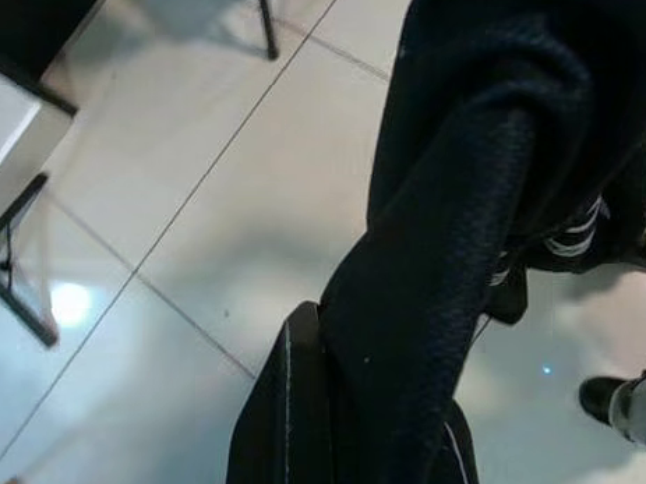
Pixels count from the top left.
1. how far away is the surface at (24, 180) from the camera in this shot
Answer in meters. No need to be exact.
1.09 meters
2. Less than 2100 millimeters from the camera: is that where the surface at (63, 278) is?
yes
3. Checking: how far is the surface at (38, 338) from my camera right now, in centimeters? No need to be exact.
99 centimeters
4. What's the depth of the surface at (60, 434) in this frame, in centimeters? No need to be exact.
97 centimeters
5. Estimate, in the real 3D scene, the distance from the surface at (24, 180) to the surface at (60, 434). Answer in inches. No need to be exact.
19 inches
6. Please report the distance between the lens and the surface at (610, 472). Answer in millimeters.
778 millimeters
